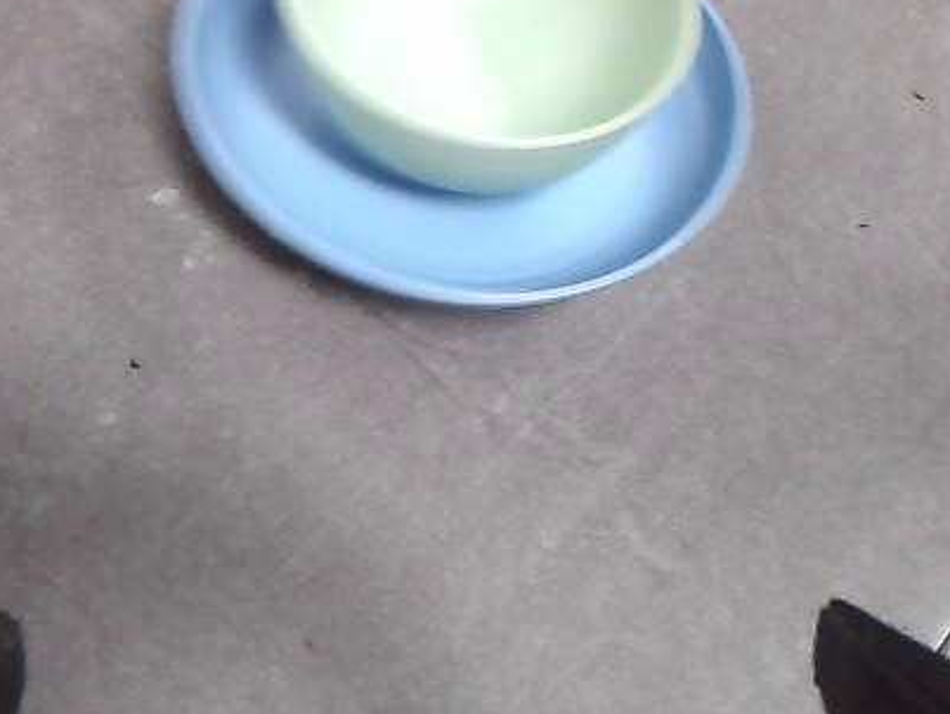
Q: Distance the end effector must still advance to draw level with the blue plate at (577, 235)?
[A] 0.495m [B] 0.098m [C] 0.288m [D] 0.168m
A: C
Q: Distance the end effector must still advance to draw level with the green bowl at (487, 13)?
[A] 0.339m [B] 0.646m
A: A
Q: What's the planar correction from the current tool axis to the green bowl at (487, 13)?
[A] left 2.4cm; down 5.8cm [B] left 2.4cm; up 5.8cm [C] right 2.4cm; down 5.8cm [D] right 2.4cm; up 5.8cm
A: D
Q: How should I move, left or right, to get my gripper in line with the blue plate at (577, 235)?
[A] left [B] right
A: B
